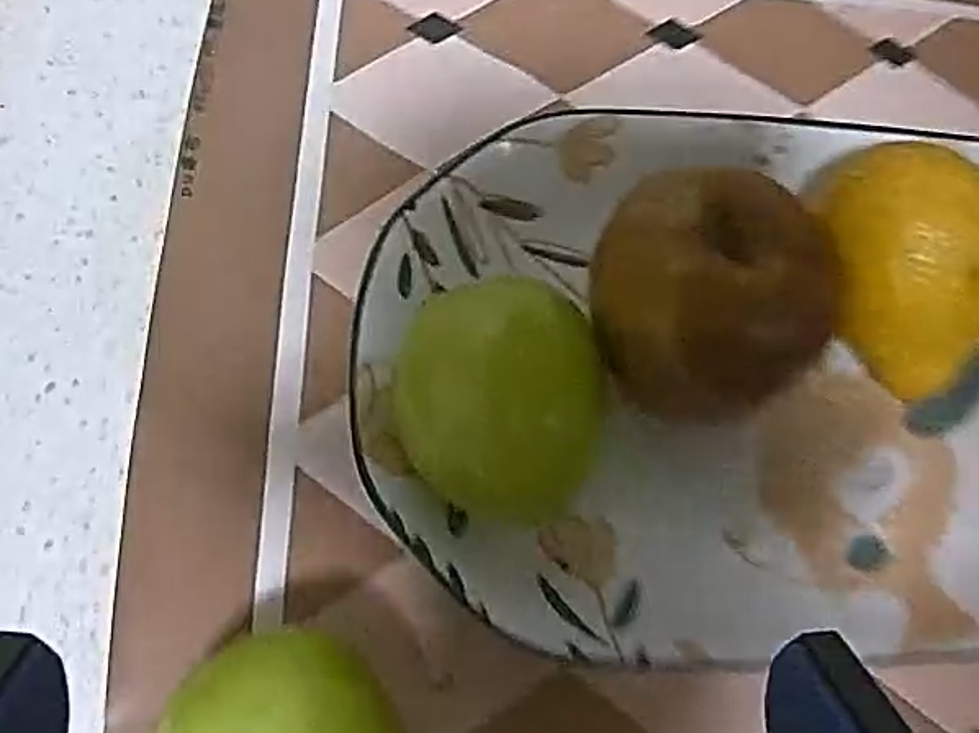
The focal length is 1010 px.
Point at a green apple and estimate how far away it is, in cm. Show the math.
Pixel: (500, 400)
Edge pixels: (491, 519), (505, 277)
Size in pixels = sqrt((505 - 491)^2 + (519 - 277)^2) = 242 px
Real size ≈ 5.8 cm
Depth = focal length * real size / size in pixels = 1010 * 5.8 / 242 = 24.2 cm
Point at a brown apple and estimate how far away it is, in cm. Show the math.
Pixel: (712, 293)
Edge pixels: (714, 166), (714, 419)
Size in pixels = 419 - 166 = 253 px
Real size ≈ 6.3 cm
Depth = focal length * real size / size in pixels = 1010 * 6.3 / 253 = 25.2 cm
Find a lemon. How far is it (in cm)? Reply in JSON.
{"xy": [917, 265], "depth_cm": 22.9}
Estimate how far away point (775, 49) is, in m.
0.327
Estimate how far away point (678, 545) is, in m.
0.262
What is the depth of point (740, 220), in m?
0.235
